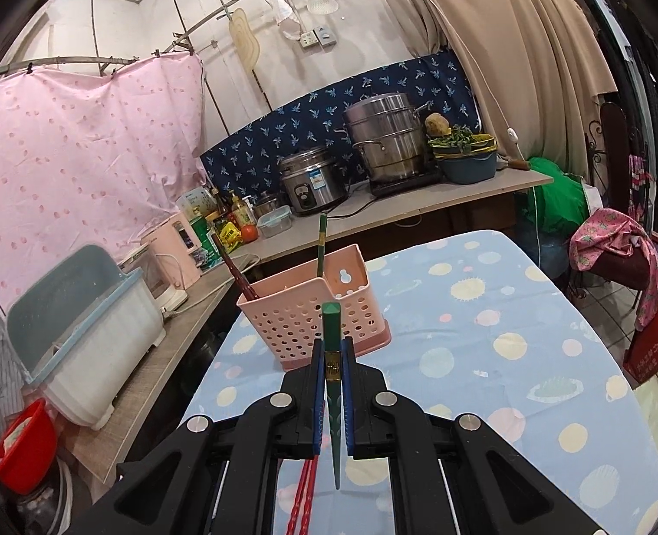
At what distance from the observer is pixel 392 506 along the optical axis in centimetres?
18.1

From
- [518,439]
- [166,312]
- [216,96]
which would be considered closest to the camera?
[518,439]

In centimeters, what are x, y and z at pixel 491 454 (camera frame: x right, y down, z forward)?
(4.1, 4.7, 4.6)

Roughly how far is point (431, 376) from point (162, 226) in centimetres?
89.0

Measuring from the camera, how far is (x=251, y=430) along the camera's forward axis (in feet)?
0.195

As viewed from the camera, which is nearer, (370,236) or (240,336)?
(240,336)

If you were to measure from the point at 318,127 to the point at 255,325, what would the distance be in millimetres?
1117

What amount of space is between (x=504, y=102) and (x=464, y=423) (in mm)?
1331

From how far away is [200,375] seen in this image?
0.712m

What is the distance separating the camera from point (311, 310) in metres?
0.359

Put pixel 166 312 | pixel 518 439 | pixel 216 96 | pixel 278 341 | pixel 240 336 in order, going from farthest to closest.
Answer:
pixel 216 96 > pixel 166 312 > pixel 240 336 > pixel 278 341 > pixel 518 439

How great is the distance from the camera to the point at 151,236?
29.81 inches

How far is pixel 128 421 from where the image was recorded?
0.329 metres

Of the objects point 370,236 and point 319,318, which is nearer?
point 319,318

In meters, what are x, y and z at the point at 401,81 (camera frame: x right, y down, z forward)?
(0.336, -0.891, 1.028)

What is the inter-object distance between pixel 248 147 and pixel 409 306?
48.35 inches

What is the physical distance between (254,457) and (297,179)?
1.087m

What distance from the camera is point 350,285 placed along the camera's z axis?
1.350ft

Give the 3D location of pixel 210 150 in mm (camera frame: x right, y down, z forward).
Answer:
(-659, -659, 1293)

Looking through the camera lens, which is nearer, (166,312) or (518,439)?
(518,439)

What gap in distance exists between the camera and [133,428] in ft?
1.033

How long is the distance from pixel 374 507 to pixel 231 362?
40.2 cm

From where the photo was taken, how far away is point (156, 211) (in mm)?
969
